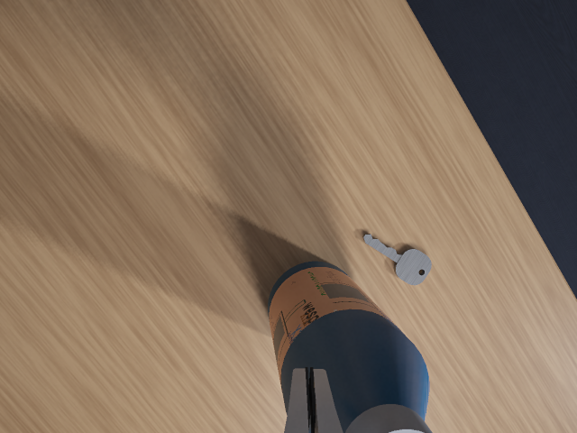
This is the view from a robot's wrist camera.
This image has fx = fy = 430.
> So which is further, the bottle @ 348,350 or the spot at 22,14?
the spot at 22,14
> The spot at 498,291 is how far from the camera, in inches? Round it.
about 11in
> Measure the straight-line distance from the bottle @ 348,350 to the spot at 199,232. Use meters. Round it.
about 0.13m
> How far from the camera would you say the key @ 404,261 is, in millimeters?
about 270mm
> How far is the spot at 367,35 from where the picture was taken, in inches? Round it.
about 10in
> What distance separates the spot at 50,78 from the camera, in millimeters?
about 237mm
